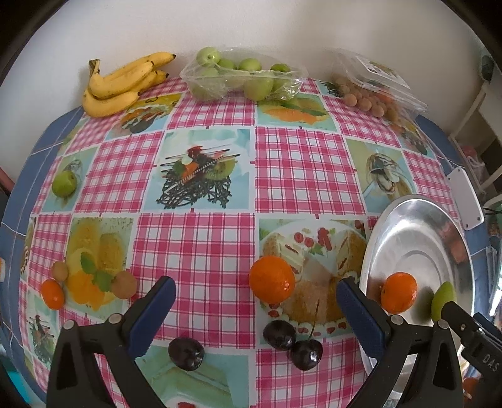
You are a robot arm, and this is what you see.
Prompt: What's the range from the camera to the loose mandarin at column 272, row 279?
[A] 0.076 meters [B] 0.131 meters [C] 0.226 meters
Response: B

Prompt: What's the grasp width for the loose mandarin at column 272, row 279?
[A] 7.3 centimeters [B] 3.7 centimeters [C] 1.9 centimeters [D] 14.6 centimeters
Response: B

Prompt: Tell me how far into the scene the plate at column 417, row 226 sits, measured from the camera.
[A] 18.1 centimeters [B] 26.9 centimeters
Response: A

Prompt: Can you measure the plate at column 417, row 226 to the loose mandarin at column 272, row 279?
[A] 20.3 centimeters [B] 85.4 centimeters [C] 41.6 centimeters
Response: A

